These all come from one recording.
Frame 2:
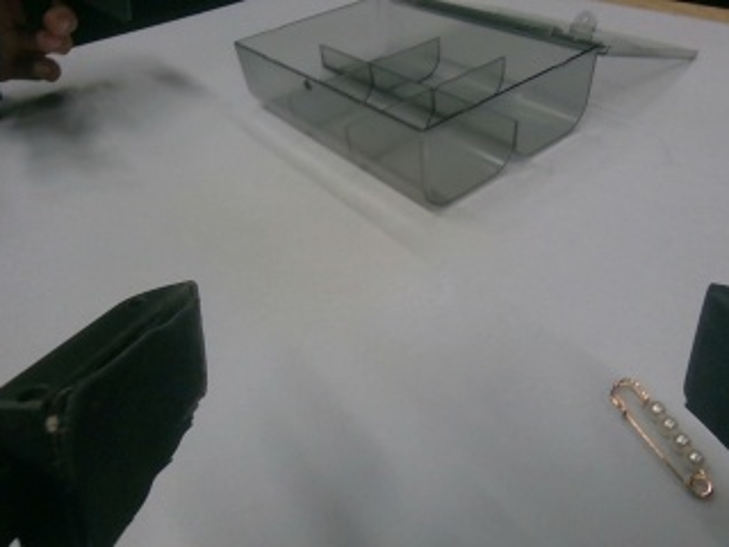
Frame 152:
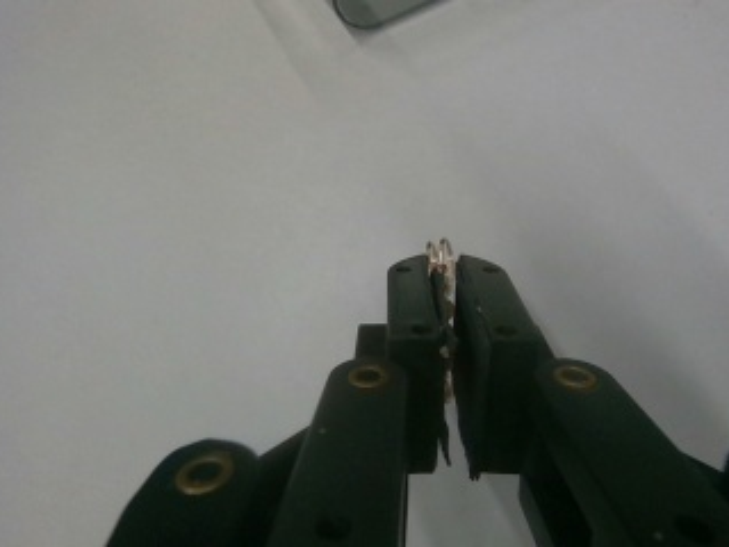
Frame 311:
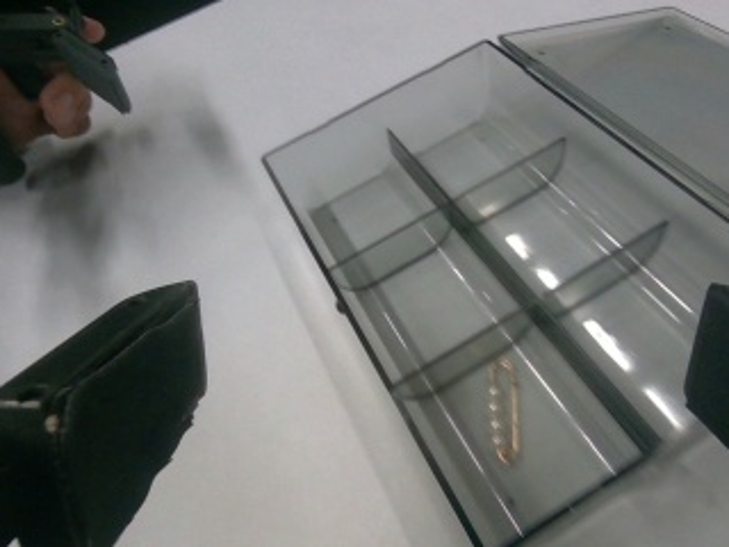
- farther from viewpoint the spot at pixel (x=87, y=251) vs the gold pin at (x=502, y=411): The spot at pixel (x=87, y=251).
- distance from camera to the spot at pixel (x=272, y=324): 9 inches.
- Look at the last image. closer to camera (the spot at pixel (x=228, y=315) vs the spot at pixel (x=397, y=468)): The spot at pixel (x=397, y=468).
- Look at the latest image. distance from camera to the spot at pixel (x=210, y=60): 14 inches.
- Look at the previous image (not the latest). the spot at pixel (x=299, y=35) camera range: 8 inches.
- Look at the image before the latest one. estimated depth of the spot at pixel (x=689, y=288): 5 inches.
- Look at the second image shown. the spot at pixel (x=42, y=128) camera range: 8 inches.
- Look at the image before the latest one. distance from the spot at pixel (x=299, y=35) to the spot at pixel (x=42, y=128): 4 inches.
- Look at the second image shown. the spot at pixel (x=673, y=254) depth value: 5 inches.
